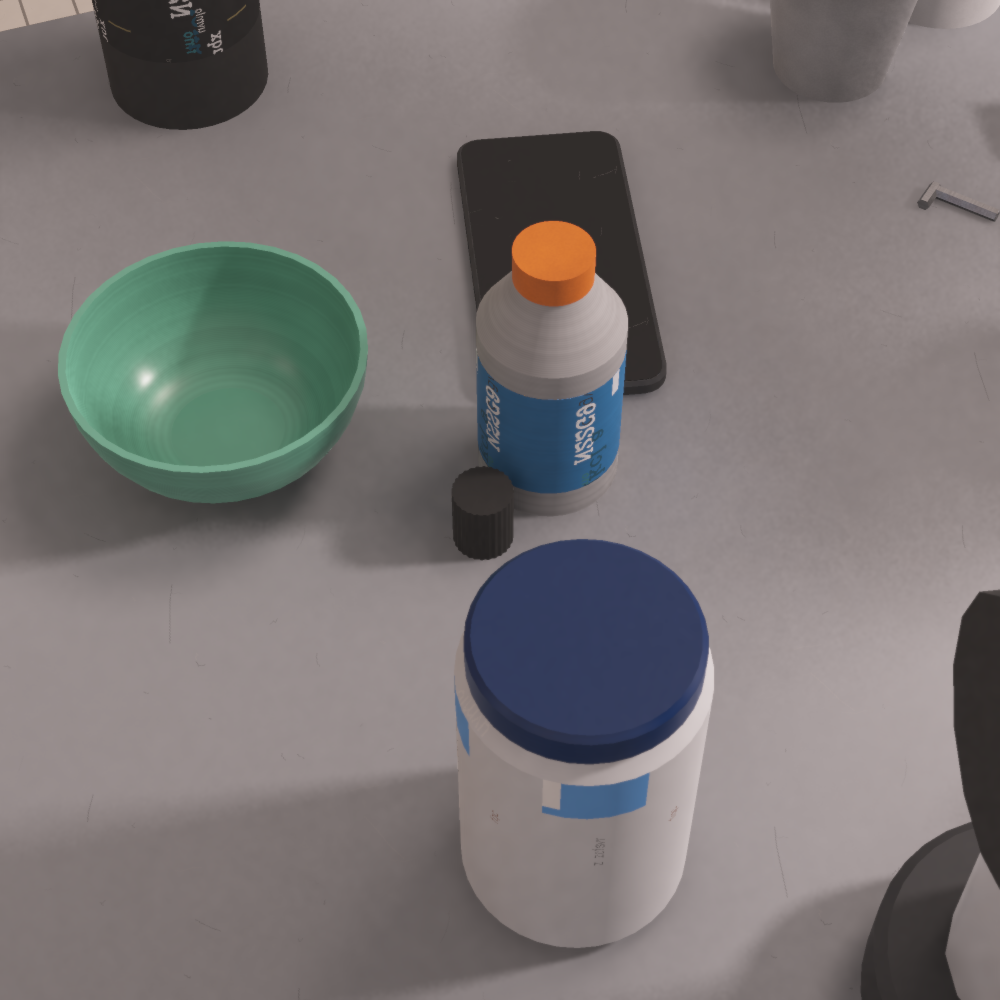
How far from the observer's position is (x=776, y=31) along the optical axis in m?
0.893

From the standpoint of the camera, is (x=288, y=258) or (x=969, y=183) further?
(x=969, y=183)

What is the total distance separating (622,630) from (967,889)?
0.140 meters

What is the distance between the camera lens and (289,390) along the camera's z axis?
0.789 meters

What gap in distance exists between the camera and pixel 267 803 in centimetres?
67.9

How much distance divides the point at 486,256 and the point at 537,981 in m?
0.332

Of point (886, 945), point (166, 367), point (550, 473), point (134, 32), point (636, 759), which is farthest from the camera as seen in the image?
point (134, 32)

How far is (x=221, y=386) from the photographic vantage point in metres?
0.792

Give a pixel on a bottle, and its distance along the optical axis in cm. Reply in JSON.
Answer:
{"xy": [551, 372], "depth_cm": 68.9}

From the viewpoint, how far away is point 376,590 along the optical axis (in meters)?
0.735

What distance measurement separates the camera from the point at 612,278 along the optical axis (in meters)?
0.824

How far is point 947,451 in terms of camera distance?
0.776m

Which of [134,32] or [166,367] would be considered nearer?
[166,367]

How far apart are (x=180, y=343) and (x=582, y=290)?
19.8 cm

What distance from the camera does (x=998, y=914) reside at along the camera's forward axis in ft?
1.804

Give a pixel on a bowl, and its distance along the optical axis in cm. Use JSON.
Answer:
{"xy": [215, 369], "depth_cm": 79.6}

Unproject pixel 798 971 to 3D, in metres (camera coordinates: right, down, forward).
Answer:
(0.101, 0.159, 0.640)

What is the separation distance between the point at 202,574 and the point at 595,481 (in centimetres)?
15.8

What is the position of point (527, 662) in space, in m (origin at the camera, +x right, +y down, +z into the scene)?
(0.008, 0.047, 0.552)
